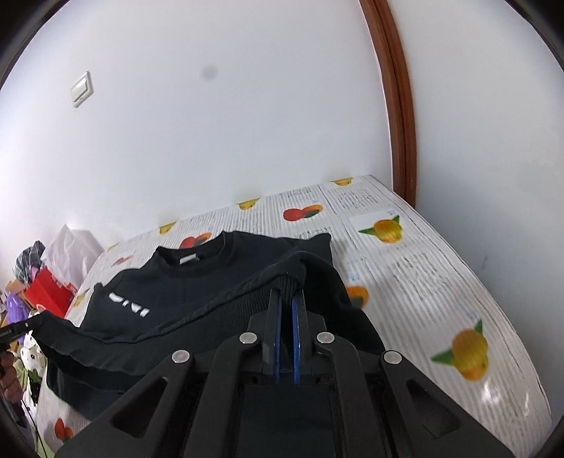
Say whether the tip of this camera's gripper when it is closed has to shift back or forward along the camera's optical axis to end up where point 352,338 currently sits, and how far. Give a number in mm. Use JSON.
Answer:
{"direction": "forward", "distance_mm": 41}

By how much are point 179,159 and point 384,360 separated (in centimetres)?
56.8

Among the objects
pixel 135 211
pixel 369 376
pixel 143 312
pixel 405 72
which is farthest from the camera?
pixel 135 211

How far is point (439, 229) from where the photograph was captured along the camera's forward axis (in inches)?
17.86

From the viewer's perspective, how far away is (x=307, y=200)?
1.604ft

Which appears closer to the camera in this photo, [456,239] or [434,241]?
[434,241]

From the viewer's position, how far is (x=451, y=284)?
0.729 feet

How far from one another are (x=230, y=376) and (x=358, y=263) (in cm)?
26.7

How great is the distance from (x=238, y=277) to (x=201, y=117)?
1.257 ft

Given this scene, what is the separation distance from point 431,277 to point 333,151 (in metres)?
0.39

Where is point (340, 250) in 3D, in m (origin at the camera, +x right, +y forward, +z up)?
(0.081, 0.328, -0.017)

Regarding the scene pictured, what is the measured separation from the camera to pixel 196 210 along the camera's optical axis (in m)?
0.56

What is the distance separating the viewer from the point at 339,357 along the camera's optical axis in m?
0.07

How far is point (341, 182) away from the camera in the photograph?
532 mm

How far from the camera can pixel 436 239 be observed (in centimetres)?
29.2

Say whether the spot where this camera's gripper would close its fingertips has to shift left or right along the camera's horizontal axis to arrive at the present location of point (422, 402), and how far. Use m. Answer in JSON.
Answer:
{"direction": "right", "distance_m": 0.043}

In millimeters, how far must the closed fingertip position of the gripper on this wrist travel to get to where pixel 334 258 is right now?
199

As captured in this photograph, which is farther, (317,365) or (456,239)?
(456,239)

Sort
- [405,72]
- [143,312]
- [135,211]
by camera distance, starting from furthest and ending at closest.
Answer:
[135,211] > [405,72] > [143,312]

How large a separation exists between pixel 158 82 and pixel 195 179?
285mm

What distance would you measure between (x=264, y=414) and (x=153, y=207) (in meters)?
0.59

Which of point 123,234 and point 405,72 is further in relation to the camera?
point 123,234

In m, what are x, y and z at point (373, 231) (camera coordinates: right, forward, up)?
(0.144, 0.348, 0.013)

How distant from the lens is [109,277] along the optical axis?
1.346 ft

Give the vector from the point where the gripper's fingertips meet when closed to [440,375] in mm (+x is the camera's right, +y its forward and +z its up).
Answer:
(149, 13, -98)

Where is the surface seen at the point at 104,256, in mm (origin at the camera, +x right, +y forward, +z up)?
(-591, 517, -55)

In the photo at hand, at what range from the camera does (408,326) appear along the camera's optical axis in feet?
0.66
